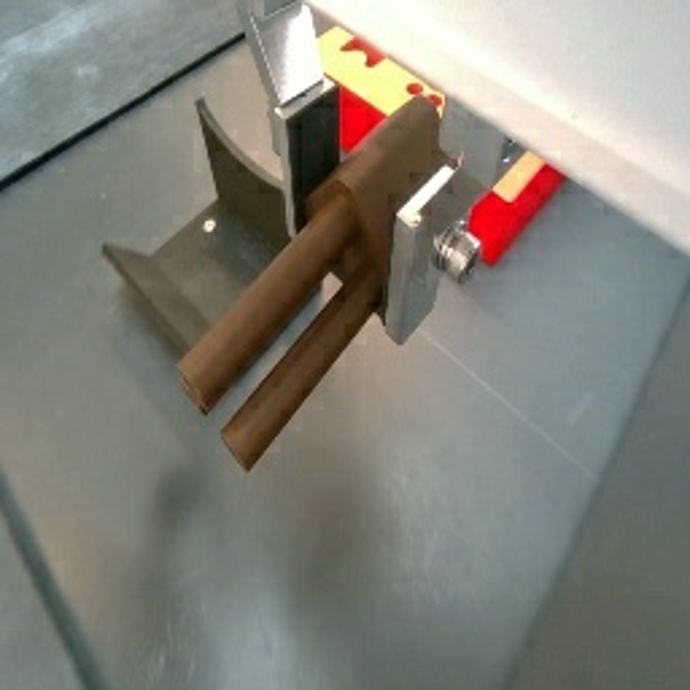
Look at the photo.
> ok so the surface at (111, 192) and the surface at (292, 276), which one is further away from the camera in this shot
surface at (111, 192)
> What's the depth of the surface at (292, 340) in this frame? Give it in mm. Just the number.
304
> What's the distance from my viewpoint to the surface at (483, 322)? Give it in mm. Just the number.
308
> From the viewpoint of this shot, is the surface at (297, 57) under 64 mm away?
nope
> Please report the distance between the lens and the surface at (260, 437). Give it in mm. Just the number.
116
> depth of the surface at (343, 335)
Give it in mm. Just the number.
130
